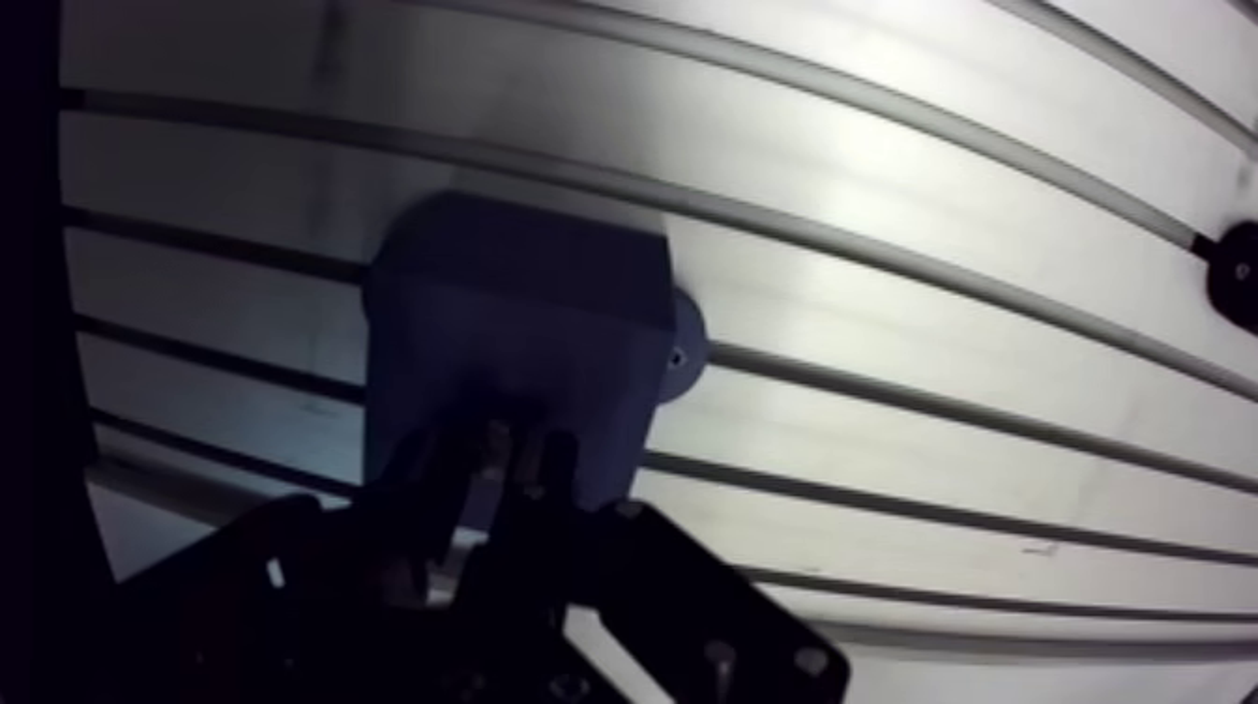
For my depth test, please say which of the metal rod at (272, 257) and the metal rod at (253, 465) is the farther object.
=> metal rod at (253, 465)
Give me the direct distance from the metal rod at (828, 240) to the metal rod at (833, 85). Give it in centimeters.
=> 5.4
